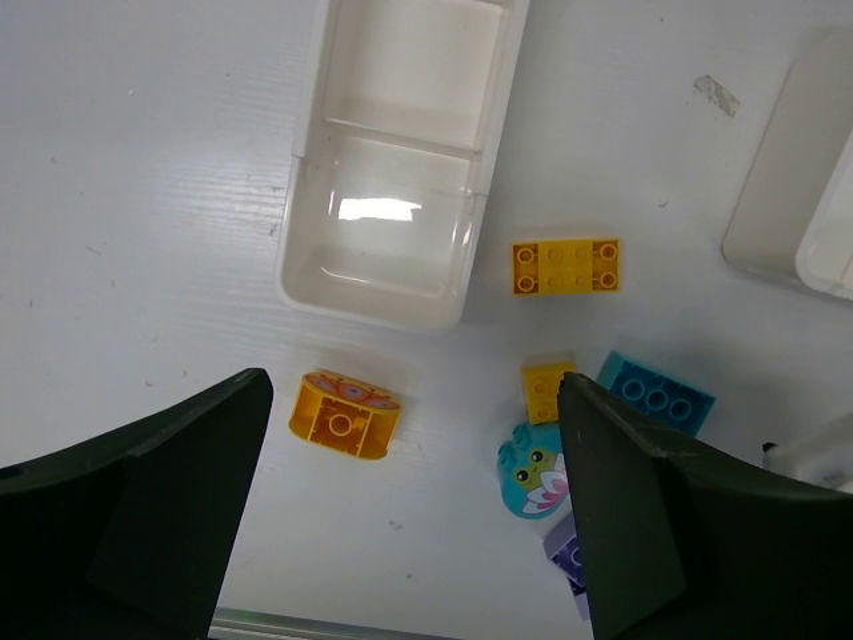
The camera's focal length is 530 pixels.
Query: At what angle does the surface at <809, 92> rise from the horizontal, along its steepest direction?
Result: 83 degrees
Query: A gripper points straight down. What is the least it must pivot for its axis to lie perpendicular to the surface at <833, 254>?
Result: 1 degree
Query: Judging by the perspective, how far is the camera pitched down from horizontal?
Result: 80 degrees
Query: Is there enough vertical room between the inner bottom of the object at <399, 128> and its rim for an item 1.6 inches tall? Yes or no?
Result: Yes
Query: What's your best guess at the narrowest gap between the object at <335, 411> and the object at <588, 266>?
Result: 3.7 inches
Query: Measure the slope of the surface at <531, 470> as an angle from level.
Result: 2 degrees
